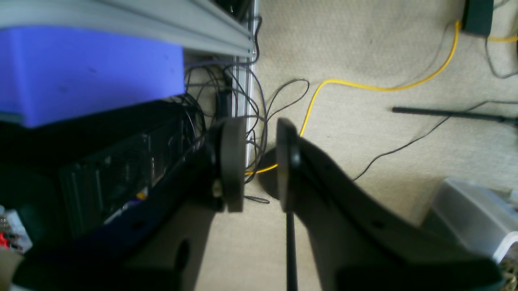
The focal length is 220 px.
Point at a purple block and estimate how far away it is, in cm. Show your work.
Location: (78, 72)
Endpoints: (92, 30), (92, 113)
Size in the image = 113 - 30 = 83 px
Actual size ≈ 4.1 cm
Depth = focal length * actual size / size in the image = 220 * 4.1 / 83 = 10.9 cm
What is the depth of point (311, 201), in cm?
8.1
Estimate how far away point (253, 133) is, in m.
0.78
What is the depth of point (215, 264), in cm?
104.5
